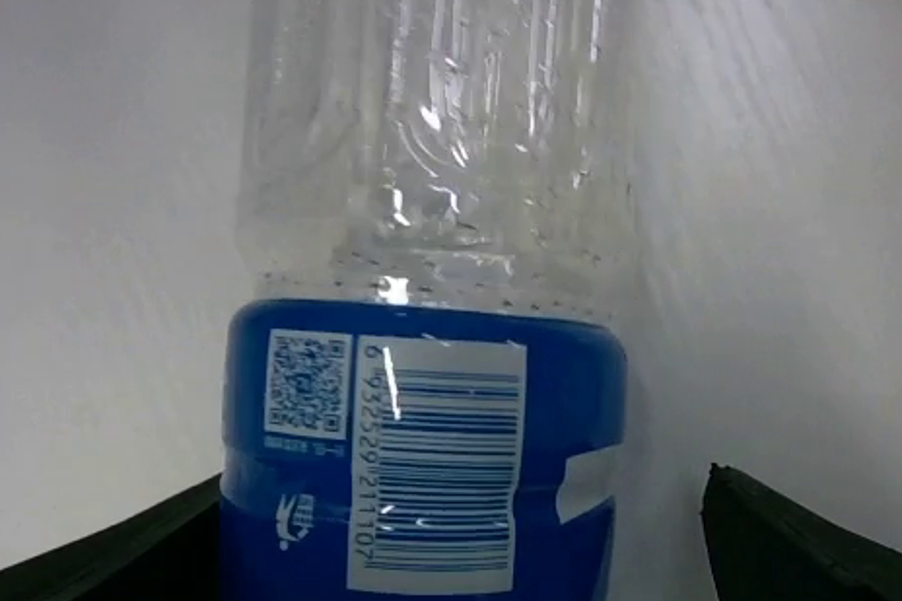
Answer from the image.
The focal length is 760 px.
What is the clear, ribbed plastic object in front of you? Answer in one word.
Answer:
Bottle
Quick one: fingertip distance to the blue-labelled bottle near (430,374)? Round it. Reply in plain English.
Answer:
Distance from the fingertips to the blue-labelled bottle near (430,374): 6 centimetres.
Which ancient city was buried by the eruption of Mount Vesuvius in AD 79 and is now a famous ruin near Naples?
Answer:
Pompeii
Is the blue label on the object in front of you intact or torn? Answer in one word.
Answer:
Torn
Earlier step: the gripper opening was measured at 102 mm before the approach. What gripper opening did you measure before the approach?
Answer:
102 mm
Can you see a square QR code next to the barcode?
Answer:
Yes, beside the barcode
